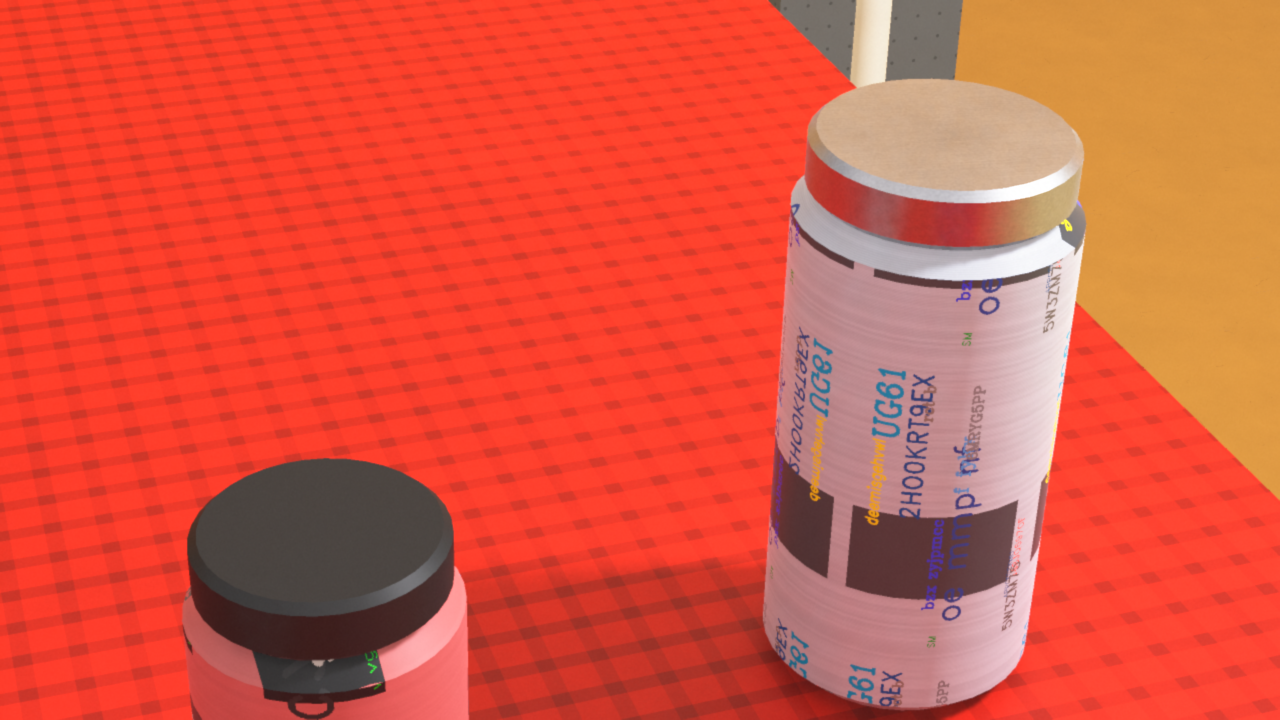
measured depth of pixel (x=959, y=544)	53.5cm
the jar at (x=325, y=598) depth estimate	44.7cm
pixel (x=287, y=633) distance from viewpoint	44.8cm
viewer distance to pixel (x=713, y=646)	58.9cm
